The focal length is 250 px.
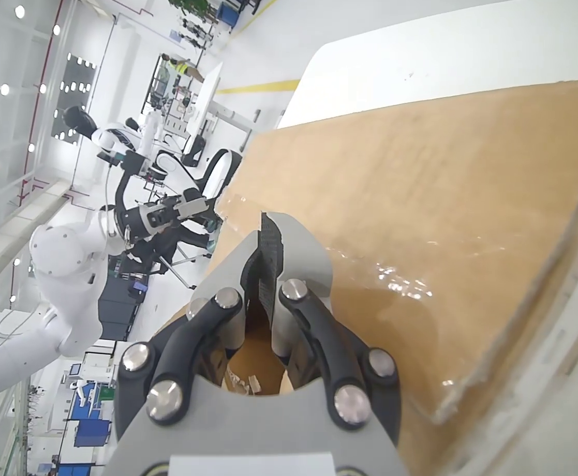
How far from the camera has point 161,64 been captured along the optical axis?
5.405 meters

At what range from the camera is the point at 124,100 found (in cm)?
545.8

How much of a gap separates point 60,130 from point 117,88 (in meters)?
1.677

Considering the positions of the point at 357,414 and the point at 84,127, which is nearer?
the point at 357,414

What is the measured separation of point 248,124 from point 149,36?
19.303ft

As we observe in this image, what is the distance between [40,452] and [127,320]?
3176mm

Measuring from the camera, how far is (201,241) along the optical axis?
85.68 inches

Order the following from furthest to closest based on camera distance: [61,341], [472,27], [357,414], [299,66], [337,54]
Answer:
[299,66]
[337,54]
[61,341]
[472,27]
[357,414]

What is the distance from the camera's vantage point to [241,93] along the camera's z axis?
3352 mm

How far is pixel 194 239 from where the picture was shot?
2.150 m

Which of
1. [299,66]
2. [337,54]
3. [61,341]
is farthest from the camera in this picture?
[299,66]

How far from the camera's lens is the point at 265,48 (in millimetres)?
2998

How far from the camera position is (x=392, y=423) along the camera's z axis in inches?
2.40

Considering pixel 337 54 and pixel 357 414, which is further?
pixel 337 54

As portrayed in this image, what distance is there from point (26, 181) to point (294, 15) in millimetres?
6836

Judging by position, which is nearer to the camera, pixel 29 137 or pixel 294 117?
pixel 294 117

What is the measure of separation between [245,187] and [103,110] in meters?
7.358

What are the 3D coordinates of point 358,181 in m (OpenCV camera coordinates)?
(0.037, -0.032, 0.143)

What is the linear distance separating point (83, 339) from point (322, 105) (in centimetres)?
67.7

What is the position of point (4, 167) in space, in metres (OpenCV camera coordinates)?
(-6.096, -1.527, 4.357)

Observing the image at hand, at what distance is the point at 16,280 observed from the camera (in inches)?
189.10

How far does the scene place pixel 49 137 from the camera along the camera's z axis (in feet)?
16.481

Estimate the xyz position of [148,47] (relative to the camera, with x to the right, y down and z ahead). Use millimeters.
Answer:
(-3363, -4591, 5327)
